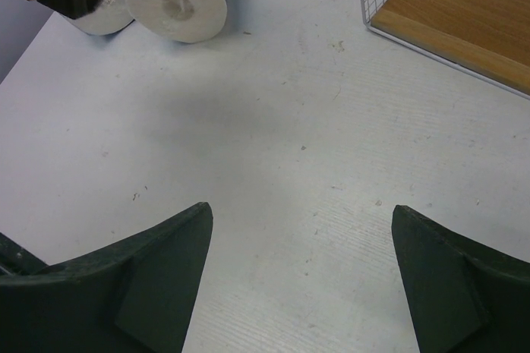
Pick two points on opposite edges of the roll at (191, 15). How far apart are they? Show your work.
True span ≈ 10.8 cm
Edge pixels: (132, 15), (225, 15)
Span in the image = 225 − 132 = 93 px
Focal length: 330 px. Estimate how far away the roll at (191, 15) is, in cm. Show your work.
Depth = focal length × true span / span in the image = 330 × 10.8 / 93 = 38.3 cm
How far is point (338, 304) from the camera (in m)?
0.273
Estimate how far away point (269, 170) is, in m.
0.335
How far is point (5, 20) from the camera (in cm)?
53.9
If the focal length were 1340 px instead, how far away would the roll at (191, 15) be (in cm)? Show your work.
Depth = focal length × true span / span in the image = 1340 × 10.8 / 93 = 155.6 cm
